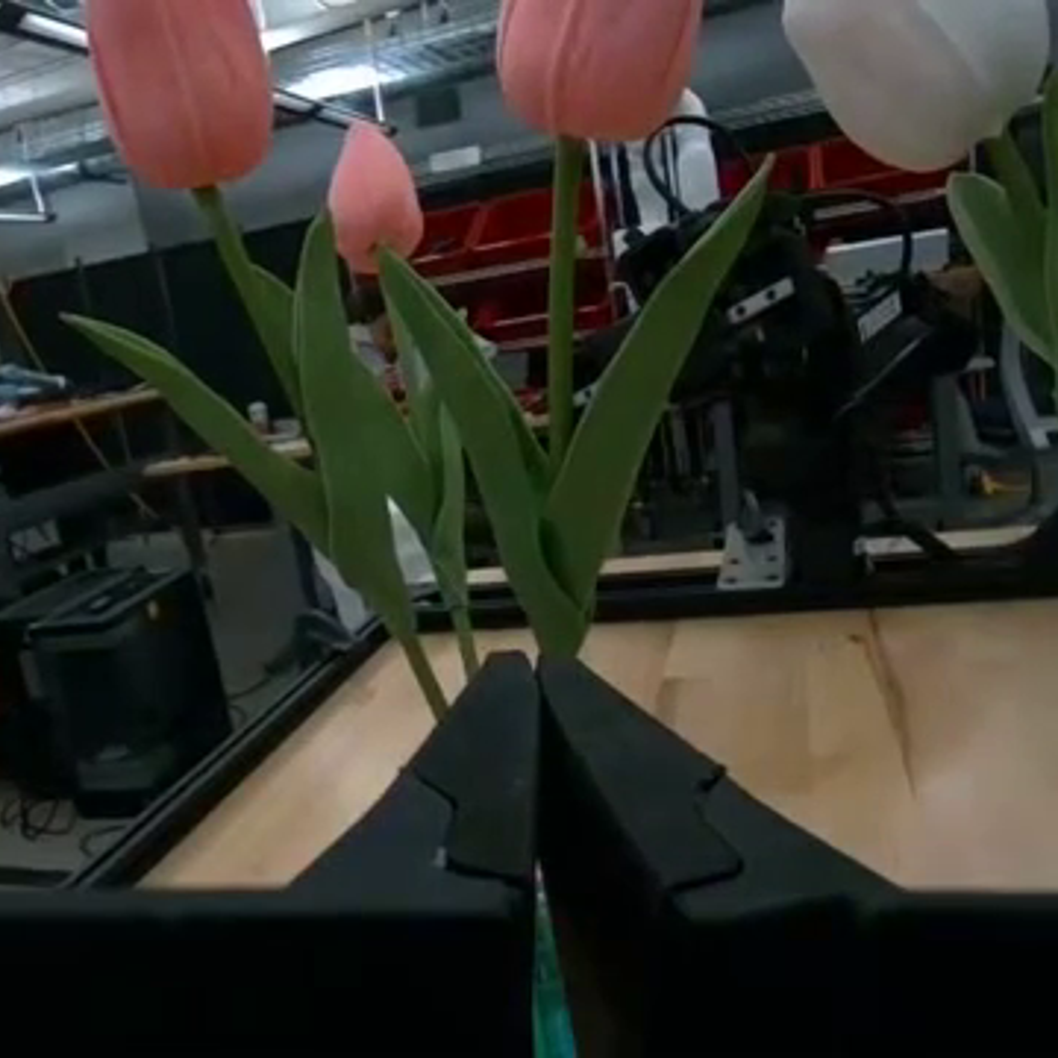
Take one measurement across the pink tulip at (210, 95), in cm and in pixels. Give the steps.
Physical size ~ 3.0 cm
Endpoints: (101, 95), (271, 95)
Apparent size = 271 - 101 = 170 px
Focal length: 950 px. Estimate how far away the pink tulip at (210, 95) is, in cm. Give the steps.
Distance from the camera = focal length * physical size / apparent size = 950 * 3.0 / 170 = 16.8 cm
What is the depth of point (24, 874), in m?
2.22
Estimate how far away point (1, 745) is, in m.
2.67
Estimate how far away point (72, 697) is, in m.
2.42
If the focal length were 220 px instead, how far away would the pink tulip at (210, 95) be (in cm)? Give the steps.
Distance from the camera = focal length * physical size / apparent size = 220 * 3.0 / 170 = 3.9 cm
